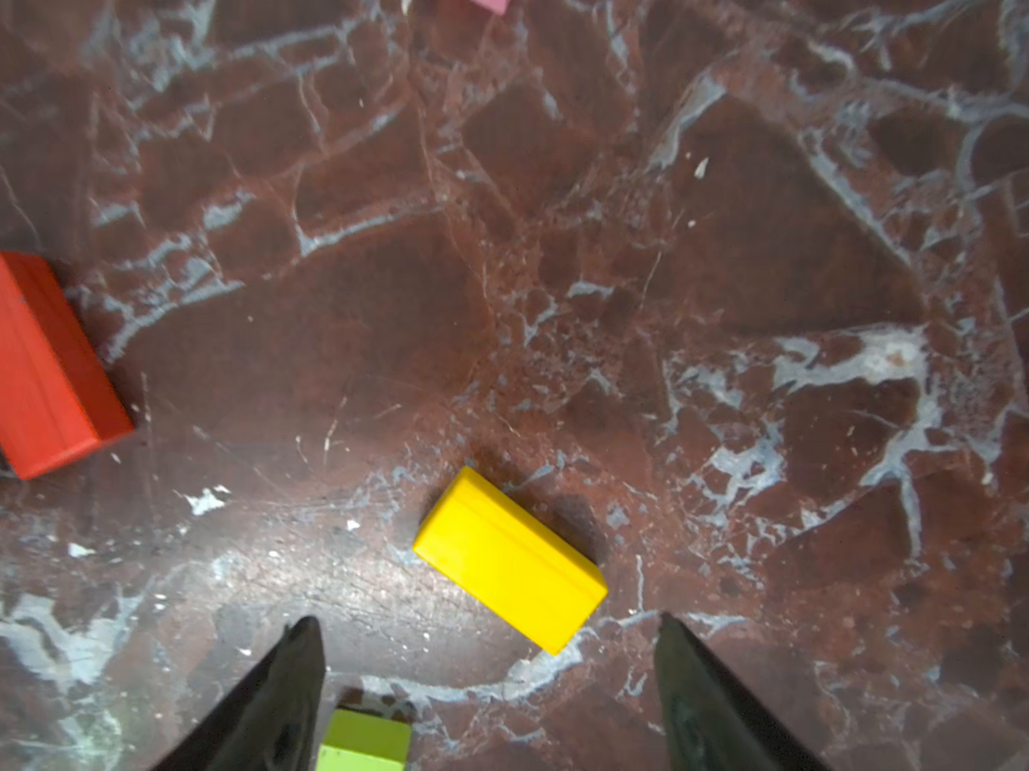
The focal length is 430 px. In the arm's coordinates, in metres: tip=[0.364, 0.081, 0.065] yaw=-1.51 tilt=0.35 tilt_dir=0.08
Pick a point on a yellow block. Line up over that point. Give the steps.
Yellow block: at (481, 539)
Where the gripper would land: (490, 538)
Error right in the image ≈ -0.003 m
Error up in the image ≈ -0.001 m
Image right, in the arm's axes = (cos(yaw), sin(yaw)) = (cos(-1.51), sin(-1.51)) = (0.061, -0.998)
Image up, in the arm's axes = (-sin(yaw), cos(yaw)) = (0.998, 0.061)
Move = error right × image right + error up × image up = -0.003 × (0.061, -0.998) + (-0.001) × (0.998, 0.061) = (-0.001, 0.003) m
Target = tip + move = (0.364, 0.081) + (-0.001, 0.003) = (0.363, 0.084) m
Distance to move = √((-0.001)² + 0.003²) = 0.003 m
Lined up before the move (within 0.02 m)? 0.003 < 0.02, so yes
